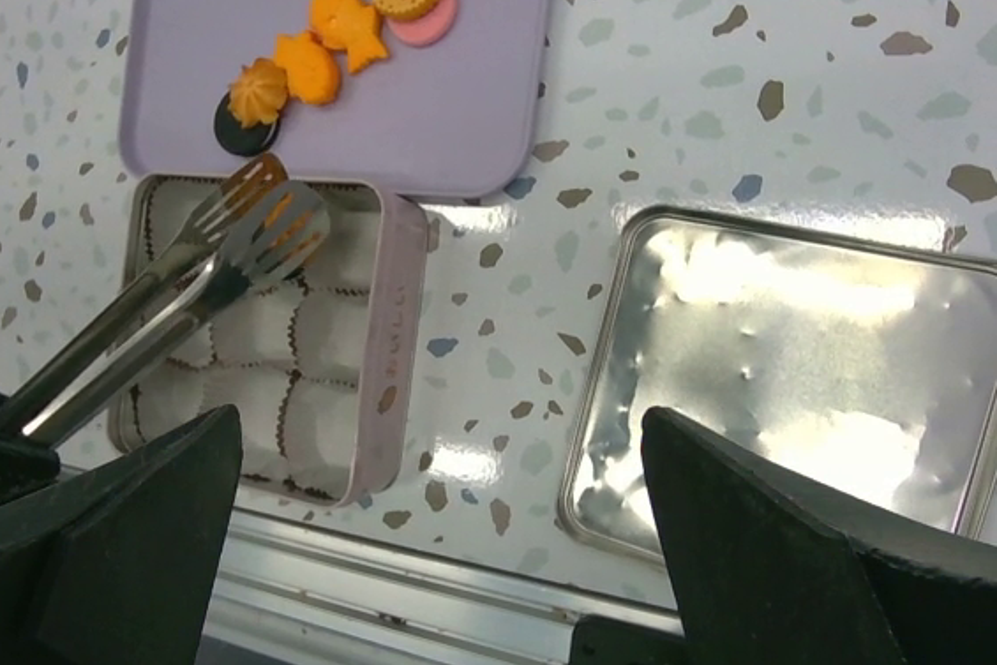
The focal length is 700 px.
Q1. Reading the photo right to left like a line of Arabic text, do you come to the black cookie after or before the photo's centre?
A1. After.

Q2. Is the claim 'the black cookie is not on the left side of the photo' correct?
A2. No.

